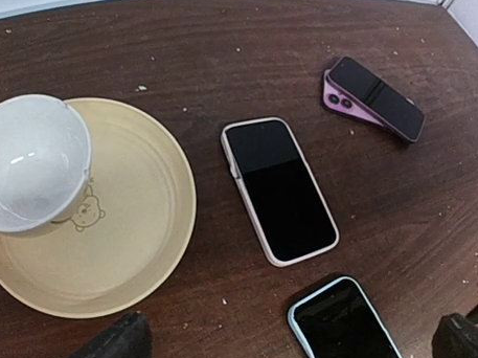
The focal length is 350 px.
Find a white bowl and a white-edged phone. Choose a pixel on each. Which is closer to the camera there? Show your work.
White bowl: at (21, 161), depth ≈ 24.1 cm
White-edged phone: at (278, 189), depth ≈ 33.8 cm
Comparison: 24.1 < 33.8
Answer: white bowl
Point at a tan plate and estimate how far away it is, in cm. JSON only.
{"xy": [143, 240], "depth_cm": 27.5}
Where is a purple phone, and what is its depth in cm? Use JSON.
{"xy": [374, 98], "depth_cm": 45.3}
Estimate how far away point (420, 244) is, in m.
0.38
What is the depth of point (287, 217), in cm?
32.7
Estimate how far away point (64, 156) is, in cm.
24.9
